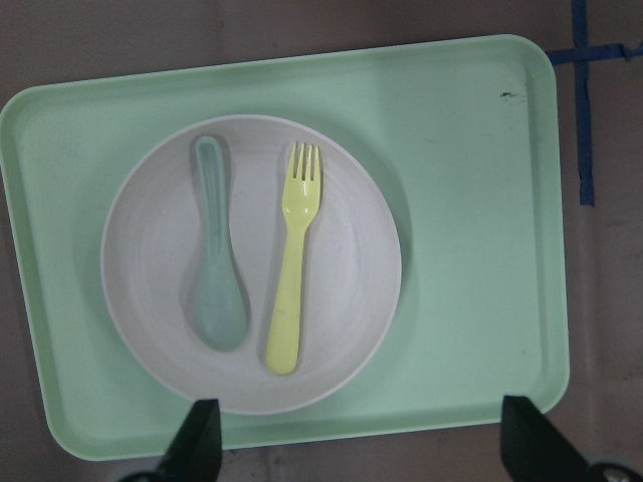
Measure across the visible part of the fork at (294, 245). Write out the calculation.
Actual span ≈ 16.3 cm
Edge pixels: (277, 372), (308, 144)
Apparent span = √((308 − 277)² + (372 − 144)²) = 230 px
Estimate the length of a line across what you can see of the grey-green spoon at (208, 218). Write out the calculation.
Actual span ≈ 15.0 cm
Edge pixels: (198, 137), (225, 350)
Apparent span = √((225 − 198)² + (350 − 137)²) = 215 px
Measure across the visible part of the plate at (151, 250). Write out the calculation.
Actual span ≈ 20.1 cm
Edge pixels: (108, 213), (392, 313)
Apparent span = √((392 − 108)² + (313 − 213)²) = 301 px
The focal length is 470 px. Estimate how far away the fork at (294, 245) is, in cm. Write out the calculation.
Depth = focal length × actual span / apparent span = 470 × 16.3 / 230 = 33.3 cm
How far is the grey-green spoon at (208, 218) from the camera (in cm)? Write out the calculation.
Depth = focal length × actual span / apparent span = 470 × 15.0 / 215 = 32.8 cm
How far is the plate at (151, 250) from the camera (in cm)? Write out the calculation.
Depth = focal length × actual span / apparent span = 470 × 20.1 / 301 = 31.4 cm
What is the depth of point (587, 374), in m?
0.34
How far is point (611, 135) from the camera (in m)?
0.33
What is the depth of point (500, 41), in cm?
31.3
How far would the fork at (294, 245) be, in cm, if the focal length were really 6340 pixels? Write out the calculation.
Depth = focal length × actual span / apparent span = 6340 × 16.3 / 230 = 449.3 cm
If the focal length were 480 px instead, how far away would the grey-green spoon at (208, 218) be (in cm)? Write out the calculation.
Depth = focal length × actual span / apparent span = 480 × 15.0 / 215 = 33.5 cm
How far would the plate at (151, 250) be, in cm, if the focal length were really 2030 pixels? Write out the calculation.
Depth = focal length × actual span / apparent span = 2030 × 20.1 / 301 = 135.6 cm
